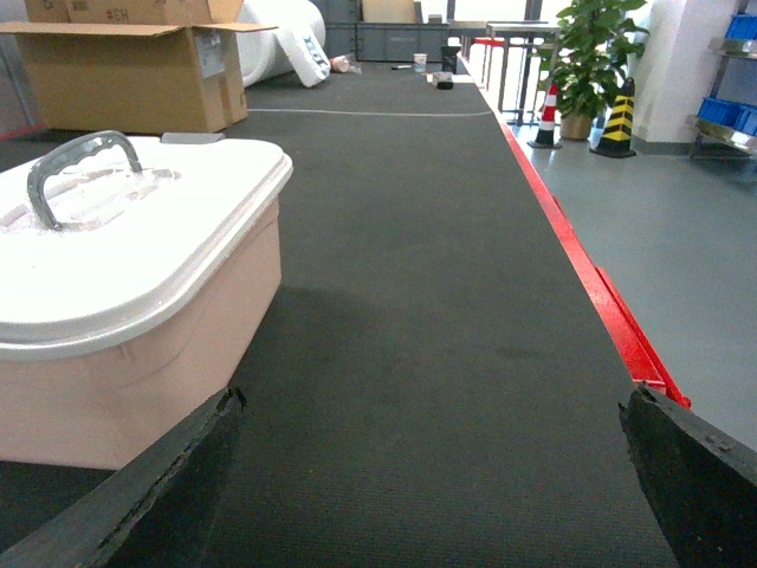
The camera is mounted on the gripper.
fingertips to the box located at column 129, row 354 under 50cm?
yes
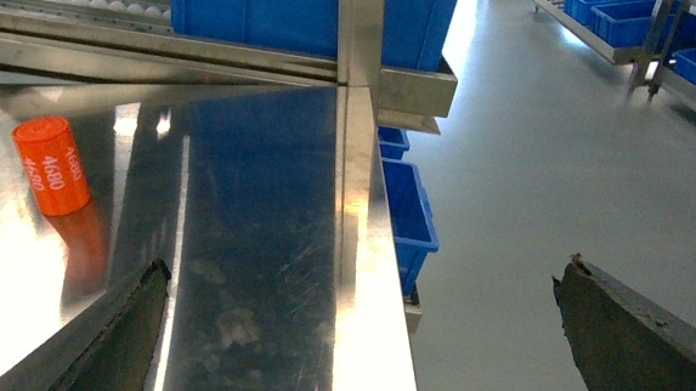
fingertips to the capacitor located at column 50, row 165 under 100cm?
yes
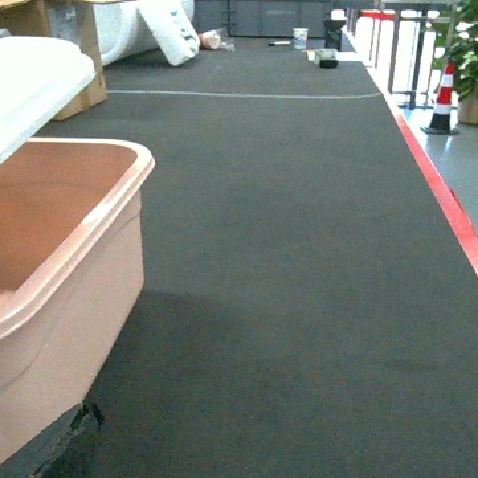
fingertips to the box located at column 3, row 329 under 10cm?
no
